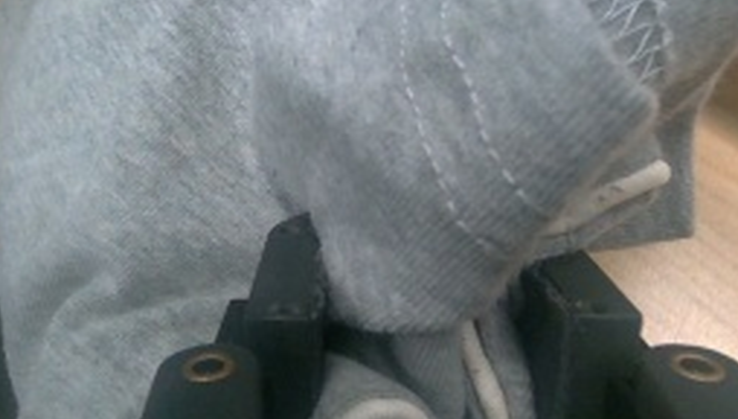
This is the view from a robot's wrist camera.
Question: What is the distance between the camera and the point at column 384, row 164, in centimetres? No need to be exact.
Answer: 8 centimetres, roughly.

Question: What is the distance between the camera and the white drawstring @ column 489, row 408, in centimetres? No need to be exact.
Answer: 8 centimetres, roughly.

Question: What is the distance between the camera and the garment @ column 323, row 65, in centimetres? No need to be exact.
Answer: 8 centimetres, roughly.

